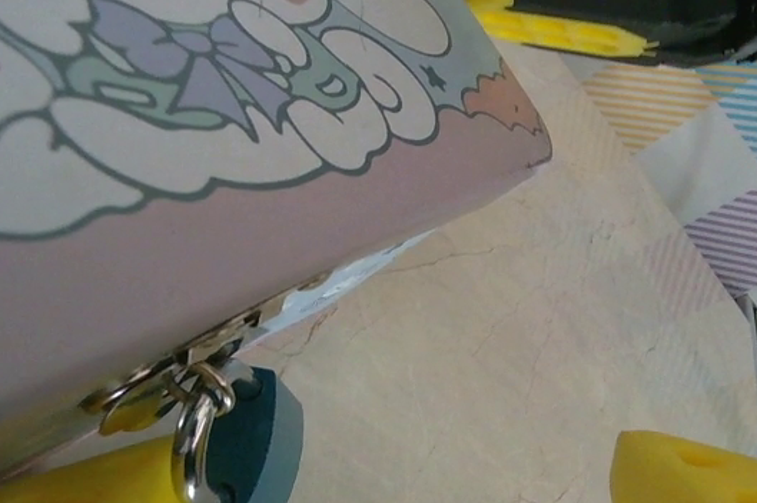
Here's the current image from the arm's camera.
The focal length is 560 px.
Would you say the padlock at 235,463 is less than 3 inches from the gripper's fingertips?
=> yes
